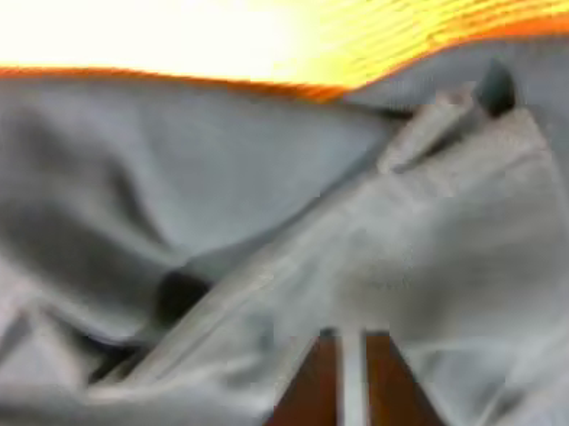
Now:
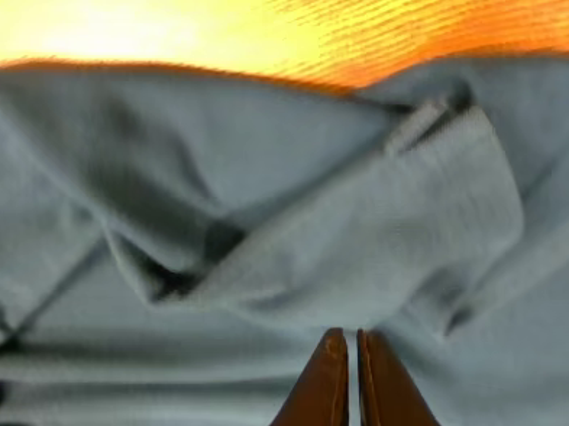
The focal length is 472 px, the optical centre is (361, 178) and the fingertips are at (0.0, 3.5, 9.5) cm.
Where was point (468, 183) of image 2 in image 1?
[505, 223]
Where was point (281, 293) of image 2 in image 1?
[259, 363]
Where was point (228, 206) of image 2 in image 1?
[186, 251]
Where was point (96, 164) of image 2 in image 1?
[4, 205]
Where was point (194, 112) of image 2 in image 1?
[135, 128]
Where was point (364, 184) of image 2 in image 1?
[350, 217]
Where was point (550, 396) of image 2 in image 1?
out of view
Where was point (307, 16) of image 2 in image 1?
out of view
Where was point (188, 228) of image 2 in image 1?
[133, 282]
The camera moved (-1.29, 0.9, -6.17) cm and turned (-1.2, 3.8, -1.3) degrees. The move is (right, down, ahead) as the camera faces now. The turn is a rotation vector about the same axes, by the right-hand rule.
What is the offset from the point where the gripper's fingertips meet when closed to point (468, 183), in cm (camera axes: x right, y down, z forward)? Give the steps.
Same point in image 1: (505, 223)
Lens distortion: small
Corrected for the turn = (505, 223) rotated by (1.2, -3.8, 1.3) degrees = (470, 215)
Shift in y = 215 - 183 = 32 px
Pixels from centre = 215 - 178 = 37 px
Depth = (focal length * move down - pixels from centre * move ahead) / shift = (472 * 0.9 - 37 * (-6.17)) / 32 = (424.8 - (-228.29)) / 32 = 653.09 / 32 = 20.4 cm
Right of the camera = (x - centre x) * depth / focal length = (468 - 361) * 20.4 / 472 = 4.6 cm
Down from the camera = (y - centre y) * depth / focal length = (183 - 178) * 20.4 / 472 = 0.2 cm
Offset = (right, down, depth) - fingertips = (4.6, 0.2, 20.4) - (0.0, 3.5, 9.5) = (4.6, -3.3, 10.9) cm
Between the fingers? no
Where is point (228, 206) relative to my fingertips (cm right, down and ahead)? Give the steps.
Same point in image 1: (186, 251)
Lens distortion: small
Corrected for the turn = (186, 251) rotated by (1.2, -3.8, 1.3) degrees = (148, 238)
Shift in x = 148 - 228 = -80 px
Pixels from centre = 148 - 361 = -213 px
Depth = (focal length * move right - pixels from centre * move ahead) / shift = (472 * (-1.29) - (-213) * (-6.17)) / (-80) = (-608.88 - 1314.21) / (-80) = -1923.09 / (-80) = 24.0 cm
Right of the camera = (x - centre x) * depth / focal length = (228 - 361) * 24.0 / 472 = -6.8 cm
Down from the camera = (y - centre y) * depth / focal length = (206 - 178) * 24.0 / 472 = 1.4 cm
Offset = (right, down, depth) - fingertips = (-6.8, 1.4, 24.0) - (0.0, 3.5, 9.5) = (-6.8, -2.1, 14.5) cm
Between the fingers? no
